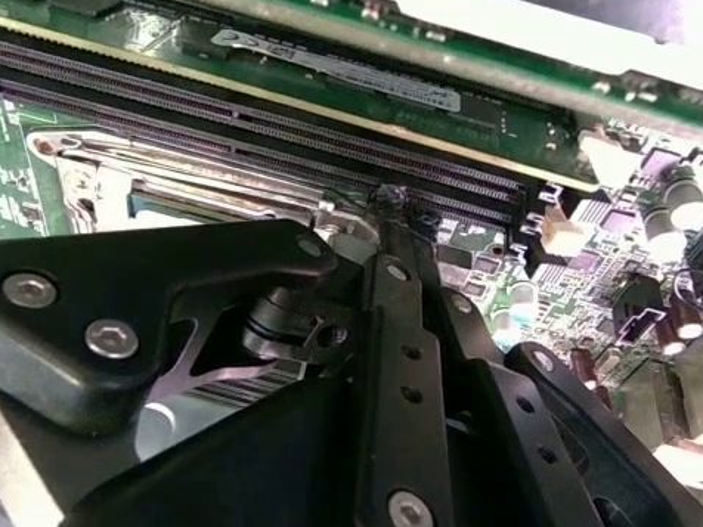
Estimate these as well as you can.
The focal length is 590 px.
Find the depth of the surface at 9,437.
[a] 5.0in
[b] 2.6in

b

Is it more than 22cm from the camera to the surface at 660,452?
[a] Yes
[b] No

b

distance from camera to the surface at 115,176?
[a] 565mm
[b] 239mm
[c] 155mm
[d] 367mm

c

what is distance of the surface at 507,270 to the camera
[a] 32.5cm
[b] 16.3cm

b

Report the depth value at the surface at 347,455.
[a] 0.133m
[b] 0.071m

b

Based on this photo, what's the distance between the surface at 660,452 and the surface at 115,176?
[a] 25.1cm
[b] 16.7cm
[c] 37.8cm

b

